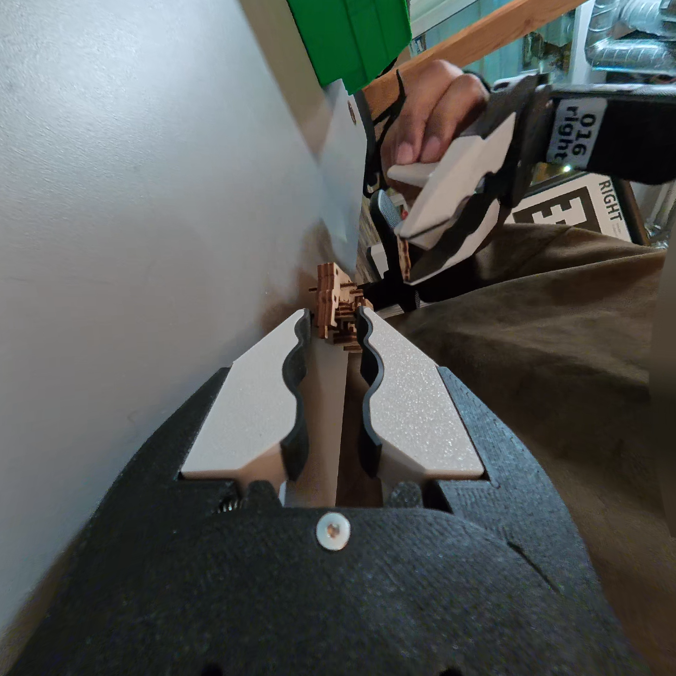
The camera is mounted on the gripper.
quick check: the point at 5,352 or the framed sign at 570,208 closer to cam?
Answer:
It's the point at 5,352.
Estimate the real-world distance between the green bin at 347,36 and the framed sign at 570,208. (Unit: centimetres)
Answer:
About 64.4 centimetres, straight-line.
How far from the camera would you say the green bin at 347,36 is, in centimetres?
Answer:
About 28.5 centimetres.
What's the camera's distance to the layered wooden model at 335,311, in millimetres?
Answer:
Roughly 145 millimetres.
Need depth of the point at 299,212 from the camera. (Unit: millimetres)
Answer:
212 millimetres, roughly.
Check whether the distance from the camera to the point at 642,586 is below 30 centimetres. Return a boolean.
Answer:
True
